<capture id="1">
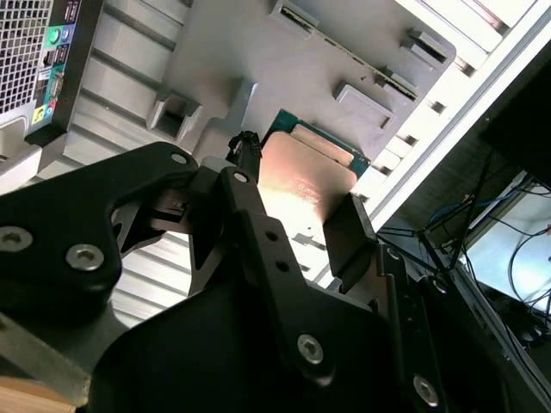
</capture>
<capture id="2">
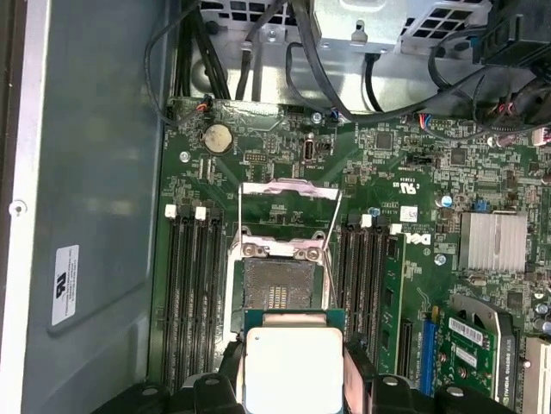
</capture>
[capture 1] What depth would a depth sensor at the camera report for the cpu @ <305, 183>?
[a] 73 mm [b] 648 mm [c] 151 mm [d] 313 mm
[c]
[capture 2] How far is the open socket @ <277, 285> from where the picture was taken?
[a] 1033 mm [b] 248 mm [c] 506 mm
[b]
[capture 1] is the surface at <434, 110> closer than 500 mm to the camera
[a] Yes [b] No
[a]
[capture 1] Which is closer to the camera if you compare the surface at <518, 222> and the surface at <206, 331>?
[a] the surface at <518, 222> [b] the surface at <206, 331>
[b]
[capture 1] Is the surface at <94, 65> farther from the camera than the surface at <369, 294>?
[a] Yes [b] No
[a]
